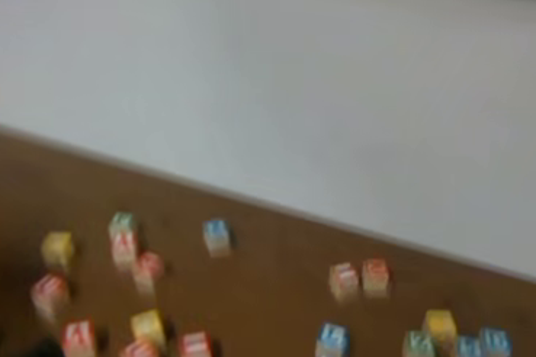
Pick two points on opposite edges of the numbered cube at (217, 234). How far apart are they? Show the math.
True size ≈ 5.4 cm
Edges: (217, 219), (217, 256)
Size in the image = 256 − 219 = 37 px
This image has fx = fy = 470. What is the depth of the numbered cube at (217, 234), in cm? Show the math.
Distance from the camera = focal length × true size ÷ size in the image = 470 × 5.4 ÷ 37 = 68.6 cm
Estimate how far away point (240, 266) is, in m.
0.67
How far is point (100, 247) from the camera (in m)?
0.69
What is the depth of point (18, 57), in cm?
82.5
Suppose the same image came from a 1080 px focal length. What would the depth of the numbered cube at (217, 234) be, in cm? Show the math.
Distance from the camera = focal length × true size ÷ size in the image = 1080 × 5.4 ÷ 37 = 157.6 cm
